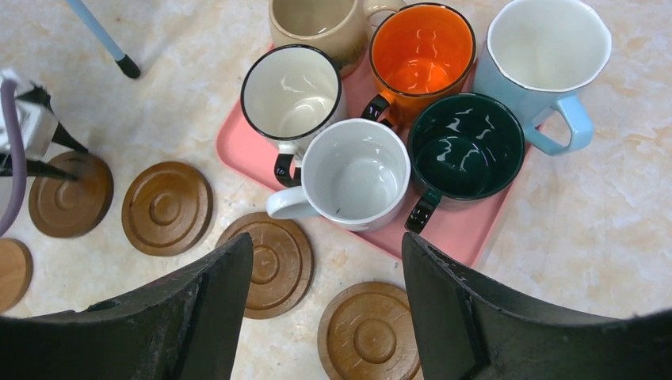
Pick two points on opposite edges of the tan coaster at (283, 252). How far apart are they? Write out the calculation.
Real span ≈ 10.7 cm
Edge pixels: (251, 214), (288, 310)
Apparent span = sqrt((288 - 251)^2 + (310 - 214)^2) = 103 px
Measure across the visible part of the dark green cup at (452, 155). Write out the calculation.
Real span ≈ 8.7 cm
Edge pixels: (427, 107), (476, 202)
Apparent span = sqrt((476 - 427)^2 + (202 - 107)^2) = 107 px
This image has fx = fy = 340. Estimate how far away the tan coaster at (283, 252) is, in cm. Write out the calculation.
Depth = focal length * real span / apparent span = 340 * 10.7 / 103 = 35.3 cm
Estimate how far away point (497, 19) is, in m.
0.250
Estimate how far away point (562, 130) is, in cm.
34.1
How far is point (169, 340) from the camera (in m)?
0.072
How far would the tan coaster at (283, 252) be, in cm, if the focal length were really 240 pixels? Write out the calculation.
Depth = focal length * real span / apparent span = 240 * 10.7 / 103 = 24.9 cm
